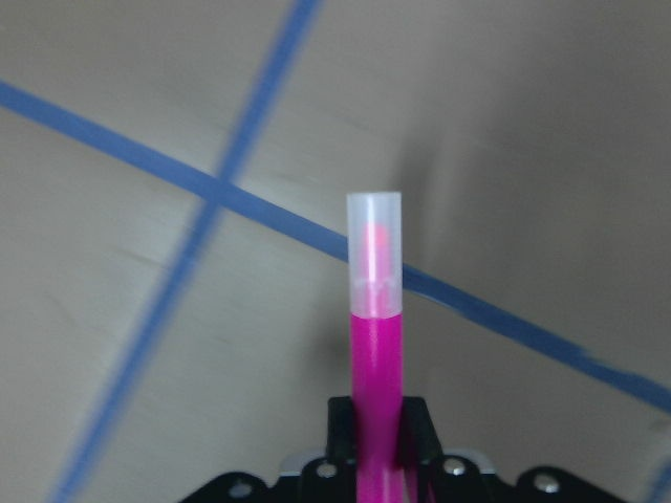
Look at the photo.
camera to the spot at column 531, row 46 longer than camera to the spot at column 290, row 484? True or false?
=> True.
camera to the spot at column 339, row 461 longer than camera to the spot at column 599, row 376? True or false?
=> False.
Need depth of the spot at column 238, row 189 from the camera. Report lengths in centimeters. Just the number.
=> 20.7
